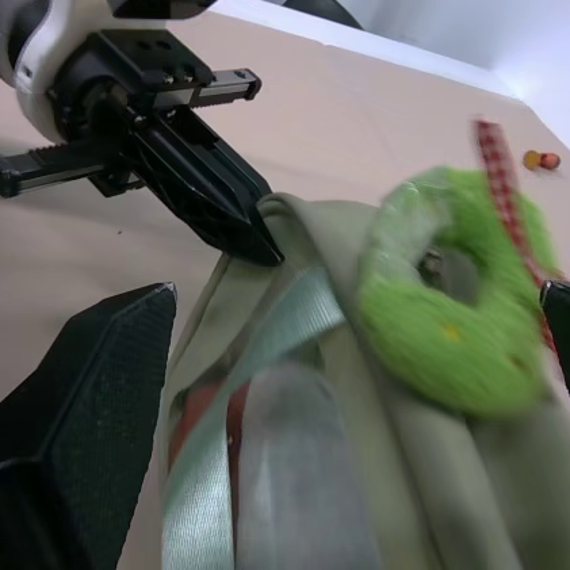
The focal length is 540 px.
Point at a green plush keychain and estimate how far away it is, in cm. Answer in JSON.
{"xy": [471, 356], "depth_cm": 12.0}
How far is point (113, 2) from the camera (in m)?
0.175
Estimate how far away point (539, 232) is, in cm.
14.3
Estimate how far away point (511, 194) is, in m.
0.146
